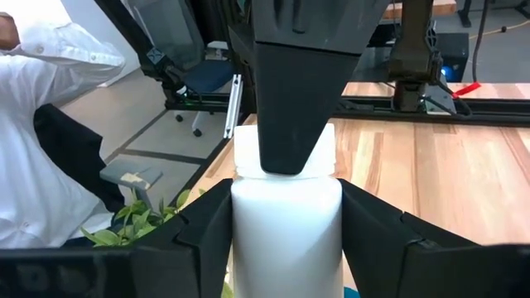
Report the depth value at the white pill bottle at x=287, y=218. I need it in centimetres.

8.2 cm.

Lateral shift needed to align the end effector with the white pill bottle at x=287, y=218, in centimetres?

Left 0.3 cm.

